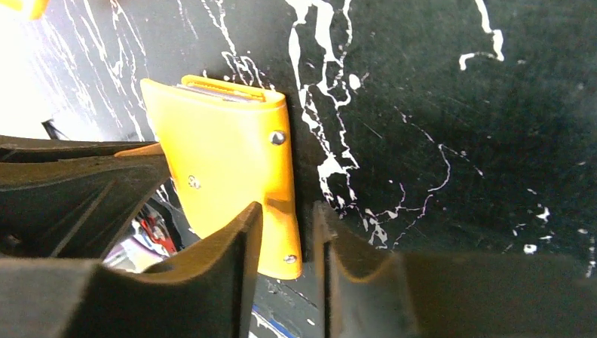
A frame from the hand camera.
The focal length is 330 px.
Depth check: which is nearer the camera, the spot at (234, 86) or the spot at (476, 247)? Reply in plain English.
Going with the spot at (476, 247).
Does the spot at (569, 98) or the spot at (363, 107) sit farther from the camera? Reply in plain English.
The spot at (363, 107), it's more distant.
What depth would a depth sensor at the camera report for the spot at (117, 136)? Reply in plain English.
Maybe 12.7 inches.
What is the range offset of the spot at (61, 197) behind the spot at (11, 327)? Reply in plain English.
The gap is 4.4 inches.
